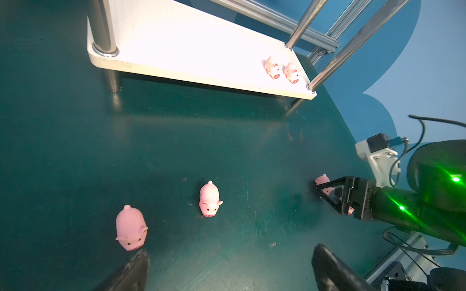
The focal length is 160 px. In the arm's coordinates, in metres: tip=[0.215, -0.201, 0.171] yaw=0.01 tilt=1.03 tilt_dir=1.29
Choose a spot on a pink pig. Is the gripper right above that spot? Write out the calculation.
Pink pig: pixel (131, 228)
Spot straight below the gripper: (177, 255)
Error right in the image ≈ -0.061 m
Error up in the image ≈ 0.026 m
Image right, in the arm's axes = (cos(yaw), sin(yaw)) = (cos(0.01), sin(0.01)) = (1.000, 0.010)
Image up, in the arm's axes = (-sin(yaw), cos(yaw)) = (-0.010, 1.000)
Move = error right × image right + error up × image up = -0.061 × (1.000, 0.010) + 0.026 × (-0.010, 1.000) = (-0.061, 0.025) m
Target = tip + move = (0.215, -0.201) + (-0.061, 0.025) = (0.154, -0.176) m
Length of the move = √((-0.061)² + 0.025²) = 0.066 m
Lined up (within 0.02 m)? 0.066 ≥ 0.02, so no
